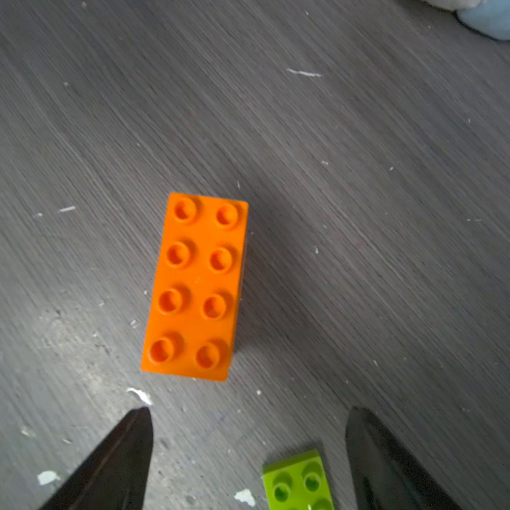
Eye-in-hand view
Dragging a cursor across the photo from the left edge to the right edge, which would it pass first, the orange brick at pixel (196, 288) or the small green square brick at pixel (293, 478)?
the orange brick
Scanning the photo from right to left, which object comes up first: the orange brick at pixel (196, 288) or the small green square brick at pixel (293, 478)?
the small green square brick
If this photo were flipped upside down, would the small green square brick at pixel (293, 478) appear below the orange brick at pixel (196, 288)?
no
